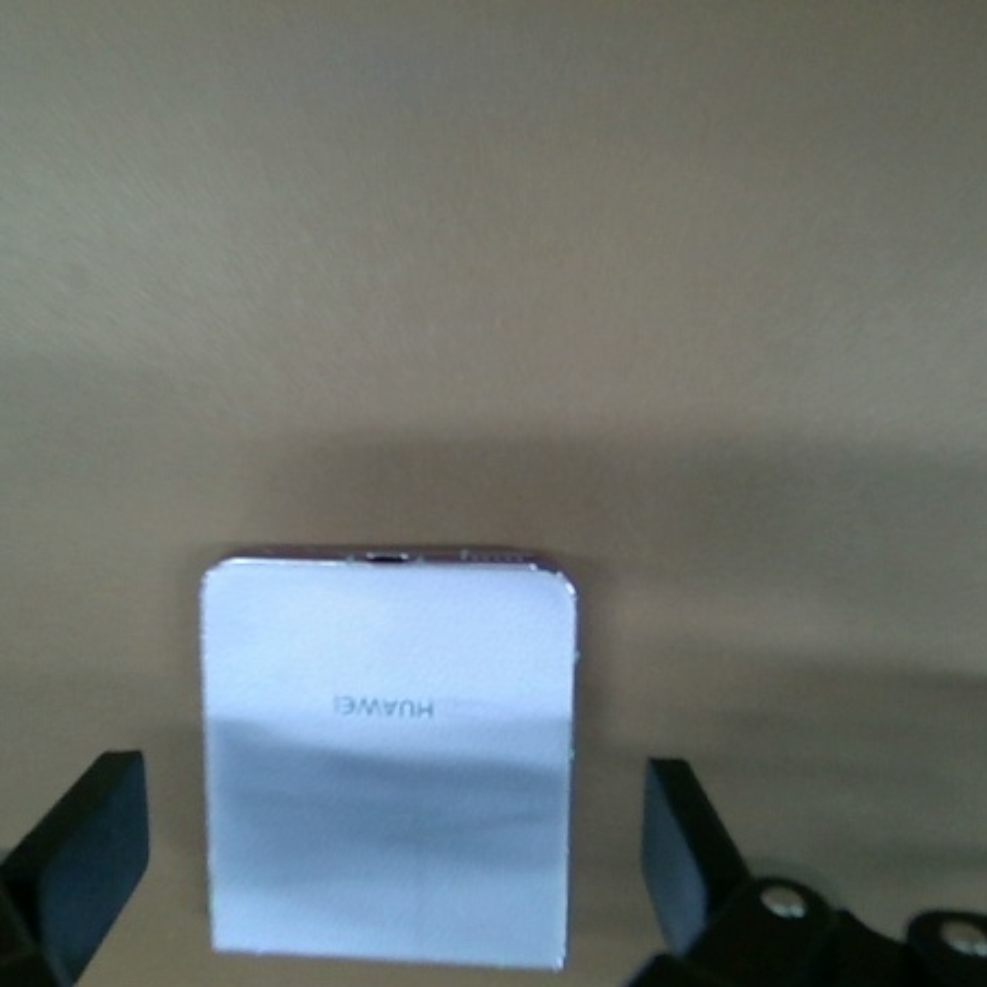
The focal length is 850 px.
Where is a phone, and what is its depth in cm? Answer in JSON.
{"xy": [389, 686], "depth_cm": 16.8}
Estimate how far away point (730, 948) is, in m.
0.095
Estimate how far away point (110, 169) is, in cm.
17.4
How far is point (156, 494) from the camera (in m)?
0.181
